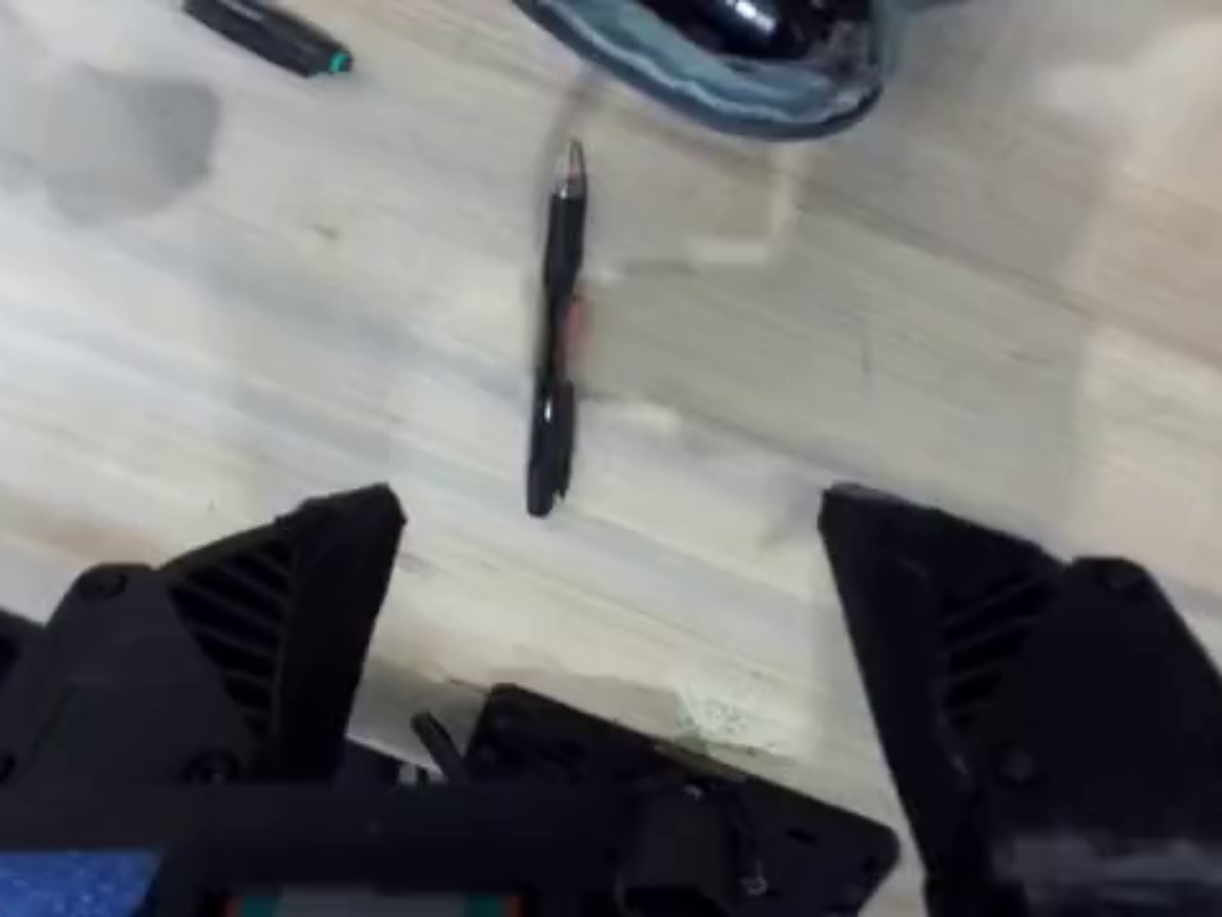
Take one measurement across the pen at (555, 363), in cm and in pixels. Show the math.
True size ~ 13.9 cm
Opposite edges: (547, 514), (569, 145)
Apparent size = sqrt((569 - 547)**2 + (514 - 145)**2) = 370 px
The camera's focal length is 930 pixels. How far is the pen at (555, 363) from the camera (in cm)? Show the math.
Distance = focal length * true size / apparent size = 930 * 13.9 / 370 = 34.9 cm
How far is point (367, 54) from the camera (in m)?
0.31
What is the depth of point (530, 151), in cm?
31.9
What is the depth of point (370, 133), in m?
0.33
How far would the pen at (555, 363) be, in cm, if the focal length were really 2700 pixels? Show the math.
Distance = focal length * true size / apparent size = 2700 * 13.9 / 370 = 101.4 cm
